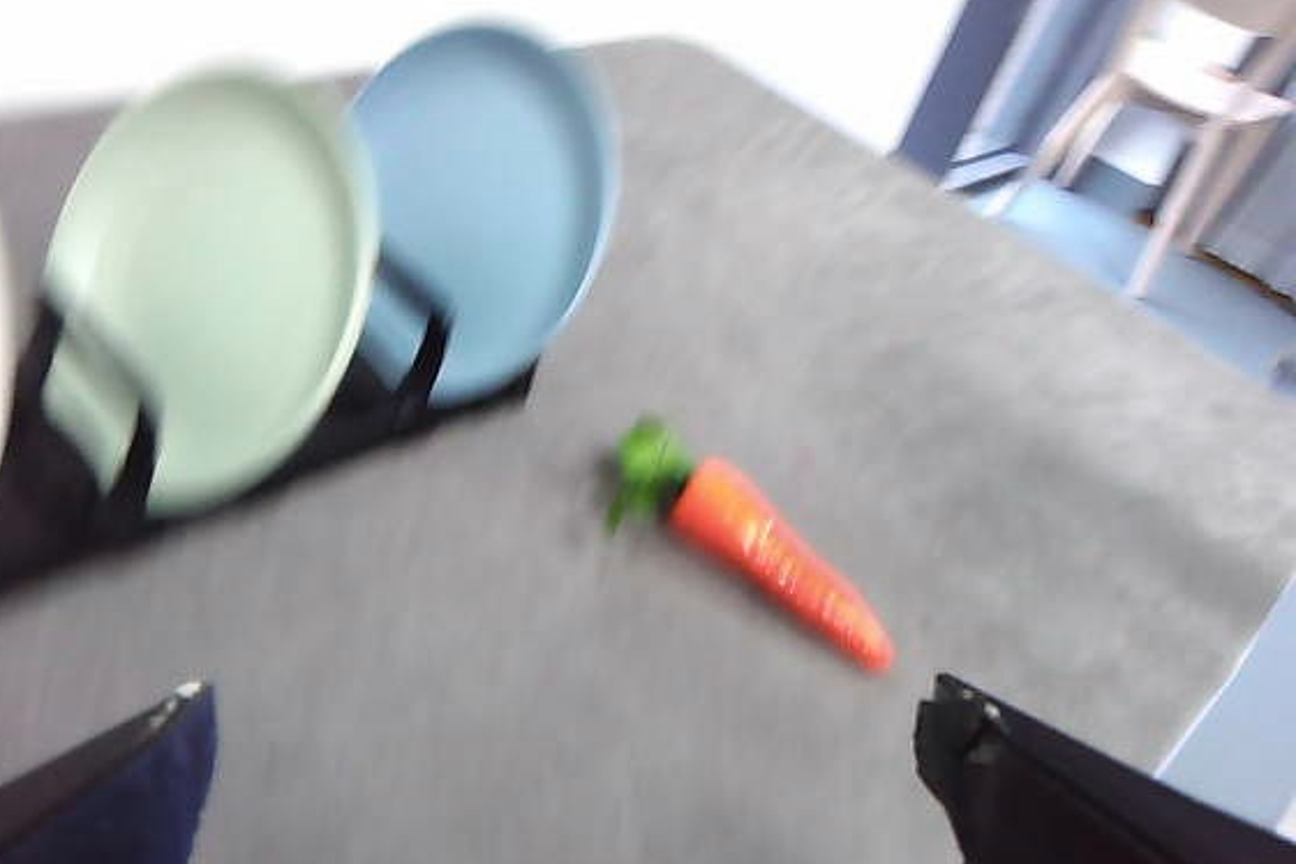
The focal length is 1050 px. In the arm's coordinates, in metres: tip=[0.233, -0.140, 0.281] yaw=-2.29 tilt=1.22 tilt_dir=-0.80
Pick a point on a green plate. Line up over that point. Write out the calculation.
Green plate: at (216, 236)
Going straight down, the gripper lands: below the picture
Gap right in the picture: about -0.141 m
Gap up in the picture: about 0.381 m
Picture right, in the arm's axes = (cos(yaw), sin(yaw)) = (cos(-2.29), sin(-2.29)) = (-0.659, -0.752)
Picture up, in the arm's axes = (-sin(yaw), cos(yaw)) = (0.752, -0.659)
Move = gap right * picture right + gap up * picture up = -0.141 * (-0.659, -0.752) + 0.381 * (0.752, -0.659) = (0.379, -0.145) m
Target = tip + move = (0.233, -0.140) + (0.379, -0.145) = (0.612, -0.285) m
Distance to move = sqrt(0.379^2 + (-0.145)^2) = 0.406 m
Lined up already (within 0.02 m)? 0.406 >= 0.02, so no
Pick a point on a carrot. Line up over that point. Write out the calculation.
Carrot: at (708, 502)
Going straight down, the gripper lands: below the picture
Gap right in the picture: about 0.119 m
Gap up in the picture: about 0.325 m
Picture right, in the arm's axes = (cos(yaw), sin(yaw)) = (cos(-2.29), sin(-2.29)) = (-0.659, -0.752)
Picture up, in the arm's axes = (-sin(yaw), cos(yaw)) = (0.752, -0.659)
Move = gap right * picture right + gap up * picture up = 0.119 * (-0.659, -0.752) + 0.325 * (0.752, -0.659) = (0.166, -0.304) m
Target = tip + move = (0.233, -0.140) + (0.166, -0.304) = (0.399, -0.444) m
Distance to move = sqrt(0.166^2 + (-0.304)^2) = 0.346 m
Lined up already (within 0.02 m)? 0.346 >= 0.02, so no
